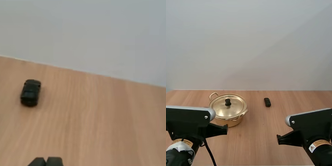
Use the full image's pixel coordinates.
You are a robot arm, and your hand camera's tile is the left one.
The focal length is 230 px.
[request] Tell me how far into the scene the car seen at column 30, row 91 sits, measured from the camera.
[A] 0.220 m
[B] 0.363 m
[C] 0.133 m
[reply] B
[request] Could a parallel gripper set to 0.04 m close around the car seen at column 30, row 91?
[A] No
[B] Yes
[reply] B
